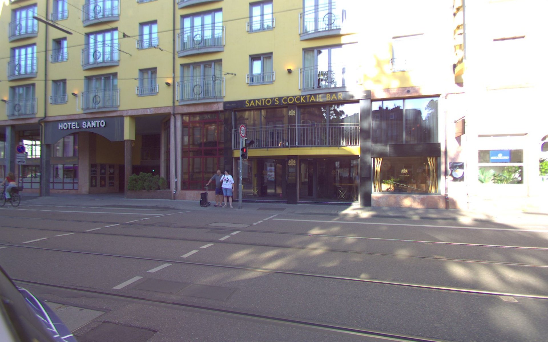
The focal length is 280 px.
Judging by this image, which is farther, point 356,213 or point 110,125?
point 110,125

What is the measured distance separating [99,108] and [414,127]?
17807 millimetres

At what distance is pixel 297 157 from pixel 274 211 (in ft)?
10.6

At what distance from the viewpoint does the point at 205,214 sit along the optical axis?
11600mm

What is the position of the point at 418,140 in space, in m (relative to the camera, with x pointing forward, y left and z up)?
(13.02, -6.81, 1.29)

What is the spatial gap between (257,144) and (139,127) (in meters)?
12.3

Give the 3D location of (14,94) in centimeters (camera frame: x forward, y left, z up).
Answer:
(2071, 1855, 536)

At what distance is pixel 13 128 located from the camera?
2061 cm

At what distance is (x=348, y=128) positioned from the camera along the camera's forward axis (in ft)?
45.4

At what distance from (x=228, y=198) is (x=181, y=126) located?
5.76 metres

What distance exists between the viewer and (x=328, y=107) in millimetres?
14049

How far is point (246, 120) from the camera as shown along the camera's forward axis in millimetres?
15438

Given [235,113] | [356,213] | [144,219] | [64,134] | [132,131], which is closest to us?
[144,219]

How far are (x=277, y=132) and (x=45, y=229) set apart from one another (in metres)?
10.2

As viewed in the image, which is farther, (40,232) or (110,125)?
(110,125)

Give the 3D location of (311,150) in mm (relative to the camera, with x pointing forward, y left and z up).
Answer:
(13452, -1988, 901)

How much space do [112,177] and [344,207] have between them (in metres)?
20.0

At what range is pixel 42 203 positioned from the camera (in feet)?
52.3

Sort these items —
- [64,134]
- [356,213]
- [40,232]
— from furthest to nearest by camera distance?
[64,134] → [356,213] → [40,232]

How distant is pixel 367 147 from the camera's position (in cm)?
1311

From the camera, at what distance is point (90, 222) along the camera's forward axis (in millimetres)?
9301

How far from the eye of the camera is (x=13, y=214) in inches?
441

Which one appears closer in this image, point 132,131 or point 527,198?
point 527,198
